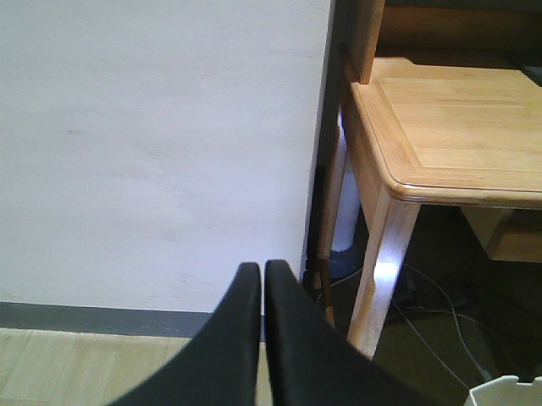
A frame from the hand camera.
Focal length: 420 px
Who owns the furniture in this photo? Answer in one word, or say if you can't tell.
Unknown

Camera-to-wall @ (152, 152) range? Tell me briefly.
I'd estimate 32 inches.

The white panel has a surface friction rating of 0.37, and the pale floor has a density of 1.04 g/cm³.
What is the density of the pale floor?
The density of the pale floor is 1.04 g/cm³.

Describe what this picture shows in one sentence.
A wooden desk stands beside a large plain white surface, with loose cables on the dark floor under the desk and dark gripper fingers in the foreground.

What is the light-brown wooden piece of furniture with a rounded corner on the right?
It is a wooden desk or table.

